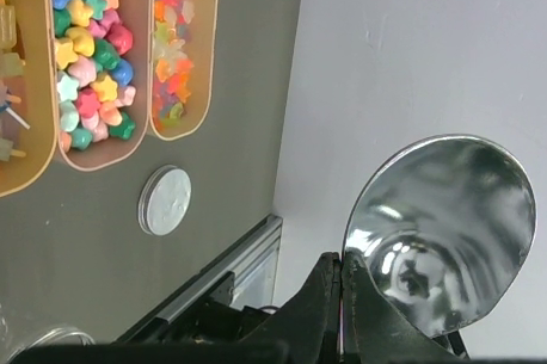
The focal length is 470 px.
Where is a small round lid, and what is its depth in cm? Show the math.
Location: (166, 195)
Endpoints: (148, 233), (180, 169)
Size in the image = sqrt((180 - 148)^2 + (233 - 169)^2) = 72 px
Real size: about 8.4 cm
Distance from the camera = focal length * real size / size in the image = 470 * 8.4 / 72 = 54.8 cm
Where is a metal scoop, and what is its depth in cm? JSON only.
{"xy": [442, 222], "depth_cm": 15.9}
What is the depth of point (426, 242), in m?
0.161
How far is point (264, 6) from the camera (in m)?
0.667
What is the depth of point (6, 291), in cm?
38.5
